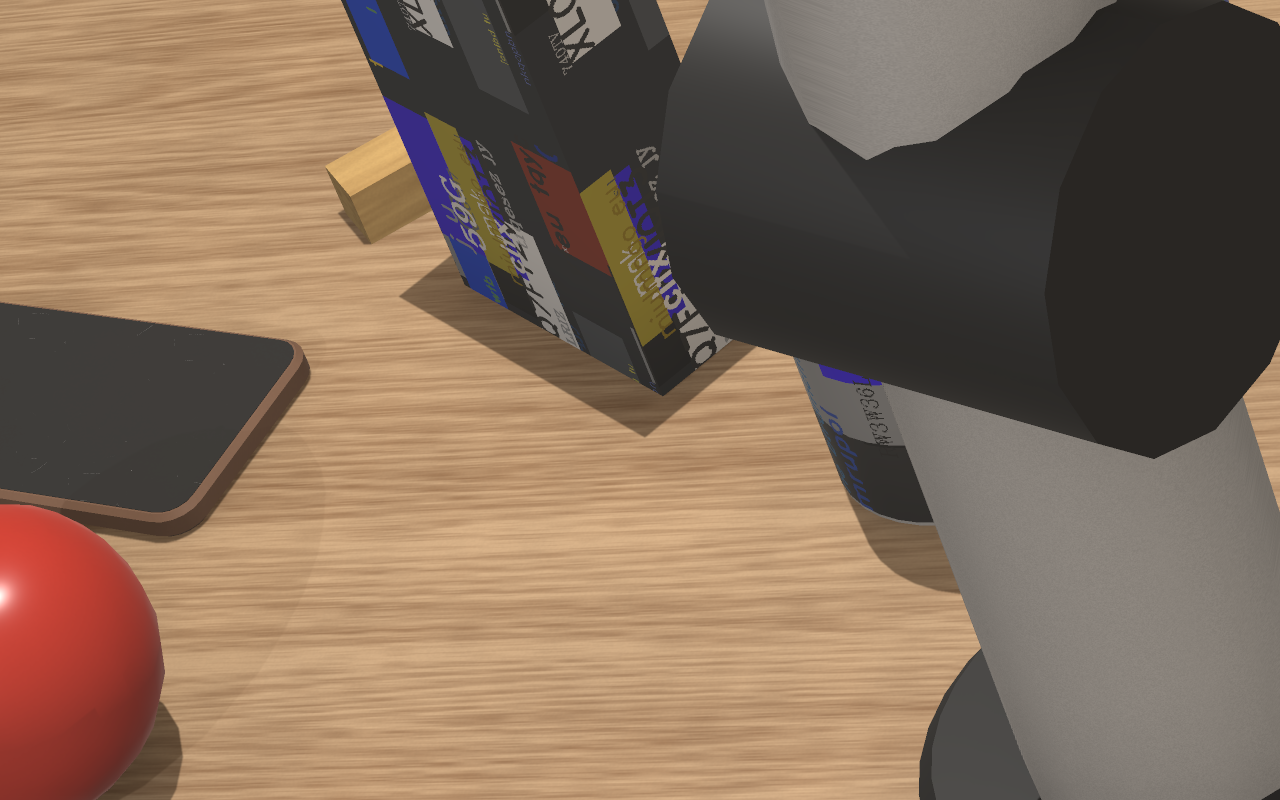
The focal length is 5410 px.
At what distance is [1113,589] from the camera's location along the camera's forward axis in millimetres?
1107

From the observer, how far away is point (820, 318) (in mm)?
1067

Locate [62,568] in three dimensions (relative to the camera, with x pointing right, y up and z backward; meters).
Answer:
(-0.137, -0.040, -1.287)

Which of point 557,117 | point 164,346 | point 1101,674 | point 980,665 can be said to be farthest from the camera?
point 164,346

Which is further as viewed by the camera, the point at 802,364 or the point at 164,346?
the point at 164,346

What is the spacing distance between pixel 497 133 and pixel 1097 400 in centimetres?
33.5

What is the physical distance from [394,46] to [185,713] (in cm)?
17.6

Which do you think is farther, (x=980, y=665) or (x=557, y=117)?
(x=557, y=117)

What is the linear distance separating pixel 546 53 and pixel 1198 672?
0.267 m

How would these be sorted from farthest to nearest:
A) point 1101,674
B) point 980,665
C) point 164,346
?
point 164,346 → point 980,665 → point 1101,674

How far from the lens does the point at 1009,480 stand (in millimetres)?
1090

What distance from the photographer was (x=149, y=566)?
1384 millimetres

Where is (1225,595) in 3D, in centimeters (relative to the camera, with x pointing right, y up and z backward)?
(12.1, -4.0, -111.8)

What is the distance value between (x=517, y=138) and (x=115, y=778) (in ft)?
0.610

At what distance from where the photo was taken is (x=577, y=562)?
1.333 metres

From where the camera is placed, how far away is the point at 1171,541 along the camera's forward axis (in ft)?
3.620

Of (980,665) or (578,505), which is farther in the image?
(578,505)

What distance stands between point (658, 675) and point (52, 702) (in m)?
0.144

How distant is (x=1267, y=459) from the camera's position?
1.284 meters

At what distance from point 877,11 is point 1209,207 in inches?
3.22

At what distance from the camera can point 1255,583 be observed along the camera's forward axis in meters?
1.125

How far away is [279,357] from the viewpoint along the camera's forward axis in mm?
1419

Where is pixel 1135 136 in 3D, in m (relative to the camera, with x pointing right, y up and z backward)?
(0.094, 0.050, -1.030)
